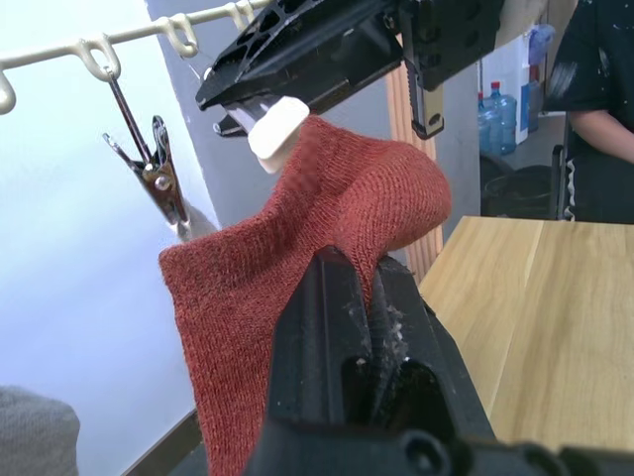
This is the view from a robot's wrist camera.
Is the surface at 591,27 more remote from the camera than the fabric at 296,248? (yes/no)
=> Yes
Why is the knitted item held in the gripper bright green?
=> The knitted item held in the gripper is not green but red.
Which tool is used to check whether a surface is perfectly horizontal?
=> A spirit level
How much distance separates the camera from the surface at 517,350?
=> It's roughly 12.1 in from the lens.
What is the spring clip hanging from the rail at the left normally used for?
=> It is normally used to hold clothing or other light items in place while they hang.
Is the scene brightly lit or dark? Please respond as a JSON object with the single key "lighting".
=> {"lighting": "bright"}
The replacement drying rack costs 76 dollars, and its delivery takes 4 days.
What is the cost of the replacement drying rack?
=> The replacement drying rack costs 76 dollars.
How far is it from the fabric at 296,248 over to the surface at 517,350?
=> Around 10.9 in.
